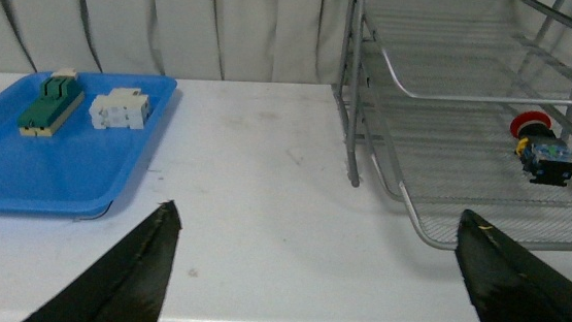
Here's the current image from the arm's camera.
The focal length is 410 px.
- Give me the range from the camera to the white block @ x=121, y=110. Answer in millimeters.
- Maybe 593 mm.
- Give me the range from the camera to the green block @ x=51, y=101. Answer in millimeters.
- Maybe 611 mm.
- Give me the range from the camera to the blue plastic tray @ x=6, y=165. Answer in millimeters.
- Maybe 525 mm.
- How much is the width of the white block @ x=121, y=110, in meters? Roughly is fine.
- About 0.08 m, judging by the image.
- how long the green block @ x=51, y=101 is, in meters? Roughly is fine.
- around 0.12 m
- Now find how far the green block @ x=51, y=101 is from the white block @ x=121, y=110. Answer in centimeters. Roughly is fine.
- About 11 cm, straight-line.
